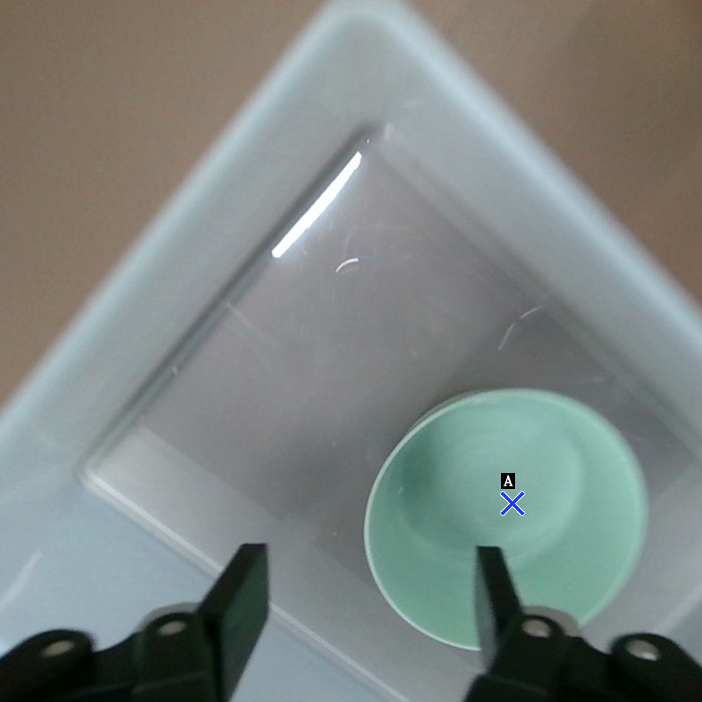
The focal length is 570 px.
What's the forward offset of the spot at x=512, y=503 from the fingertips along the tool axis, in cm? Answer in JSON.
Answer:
{"estimate_cm": 11.2}
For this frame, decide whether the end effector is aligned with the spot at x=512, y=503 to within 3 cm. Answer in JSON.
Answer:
{"estimate": false}
